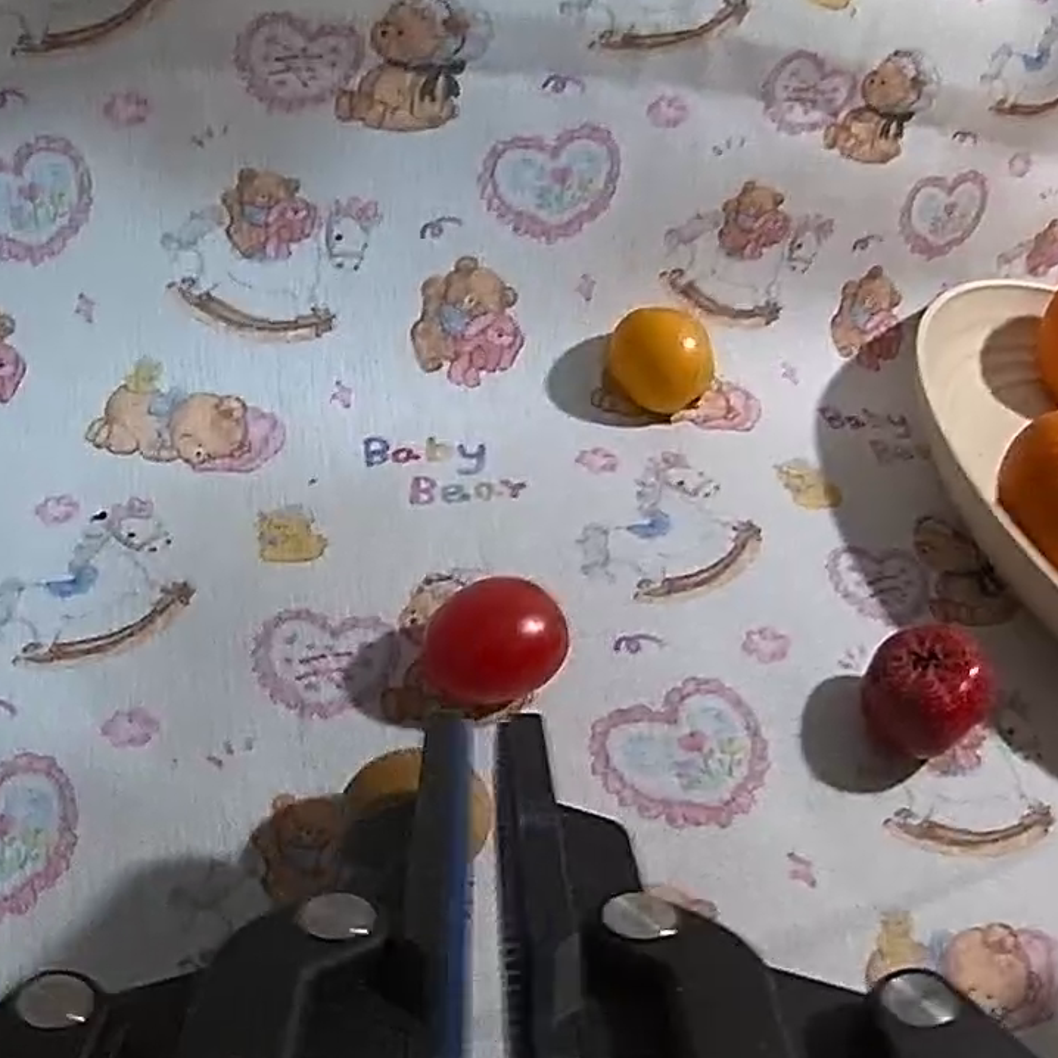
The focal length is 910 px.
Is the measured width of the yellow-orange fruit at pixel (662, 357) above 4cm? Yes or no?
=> no
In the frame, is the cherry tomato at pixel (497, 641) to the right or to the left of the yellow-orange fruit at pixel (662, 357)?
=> left
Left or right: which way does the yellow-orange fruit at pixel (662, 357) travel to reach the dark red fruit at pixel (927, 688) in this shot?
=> right
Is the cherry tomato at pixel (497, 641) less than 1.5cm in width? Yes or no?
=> no
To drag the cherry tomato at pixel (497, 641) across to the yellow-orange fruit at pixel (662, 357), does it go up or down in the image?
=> up
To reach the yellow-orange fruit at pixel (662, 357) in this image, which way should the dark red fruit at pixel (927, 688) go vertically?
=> up
